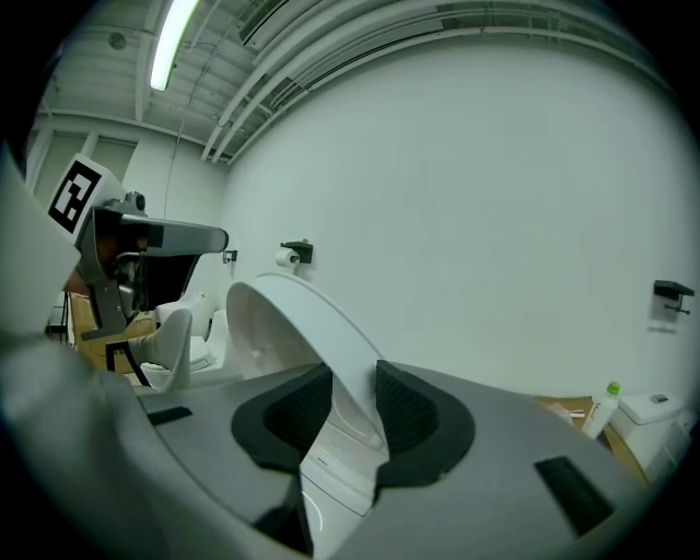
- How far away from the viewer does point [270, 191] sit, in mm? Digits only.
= 1109
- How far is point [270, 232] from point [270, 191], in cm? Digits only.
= 35.5
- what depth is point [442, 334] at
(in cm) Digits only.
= 49.2
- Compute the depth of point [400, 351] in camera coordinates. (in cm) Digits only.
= 56.7
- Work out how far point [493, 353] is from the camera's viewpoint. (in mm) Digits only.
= 395
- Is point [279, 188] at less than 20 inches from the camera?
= No
